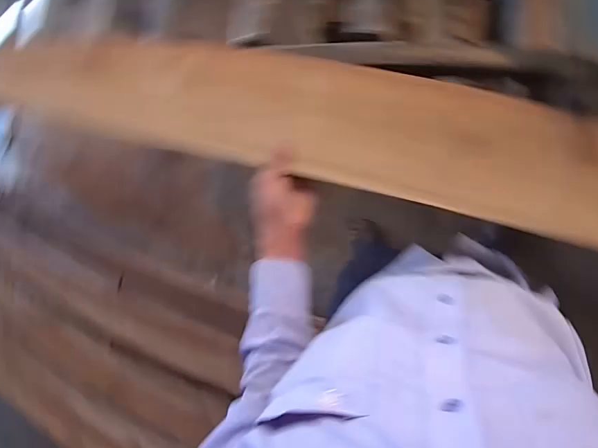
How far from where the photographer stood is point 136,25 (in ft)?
2.437

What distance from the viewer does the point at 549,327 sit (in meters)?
0.355

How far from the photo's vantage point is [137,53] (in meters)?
0.738

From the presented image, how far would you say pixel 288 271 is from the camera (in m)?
0.559

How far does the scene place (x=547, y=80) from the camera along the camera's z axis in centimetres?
53.0

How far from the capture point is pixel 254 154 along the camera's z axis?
60.5 cm

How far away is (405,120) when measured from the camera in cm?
53.1

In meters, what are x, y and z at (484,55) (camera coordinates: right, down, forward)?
(0.262, -0.247, 0.541)

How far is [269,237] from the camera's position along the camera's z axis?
0.570 meters

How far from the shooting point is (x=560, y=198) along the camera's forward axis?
1.457 feet
